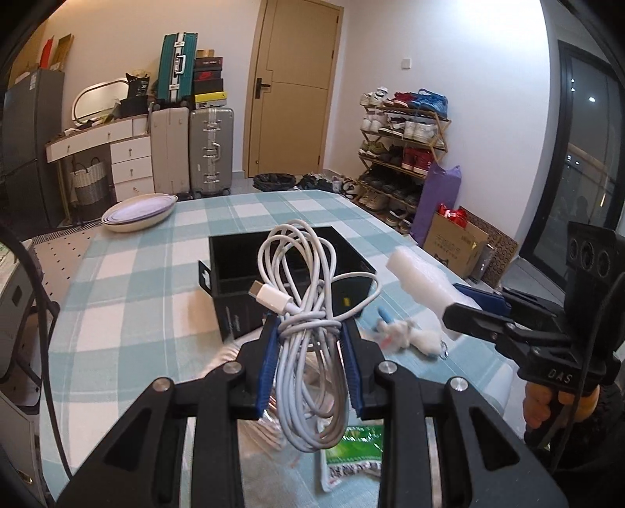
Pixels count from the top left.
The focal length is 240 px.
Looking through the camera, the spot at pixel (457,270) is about 117 cm away.
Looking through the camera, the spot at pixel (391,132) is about 140 cm away.
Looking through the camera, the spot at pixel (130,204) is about 48 cm away.
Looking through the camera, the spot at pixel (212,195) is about 178 cm away.
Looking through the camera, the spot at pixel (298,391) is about 10 cm away.
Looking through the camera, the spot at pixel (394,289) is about 36 cm away.
